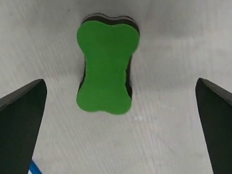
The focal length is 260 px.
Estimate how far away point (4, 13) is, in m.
0.195
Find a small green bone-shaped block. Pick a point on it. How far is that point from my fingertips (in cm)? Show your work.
Where the fingertips would meet: at (119, 86), depth ≈ 14.9 cm
Small green bone-shaped block: at (106, 67), depth ≈ 18.9 cm
Forward = object depth - fingertip depth = 18.9 - 14.9 = 4.0 cm
Right of the fingertips ≈ -1.0 cm
Down from the fingertips ≈ -0.9 cm
Distance = √(forward² + right² + down²) = √(4.0² + (-1.0)² + (-0.9)²) = 4.2 cm
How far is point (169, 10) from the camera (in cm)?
18.7
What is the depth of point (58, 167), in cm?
26.3
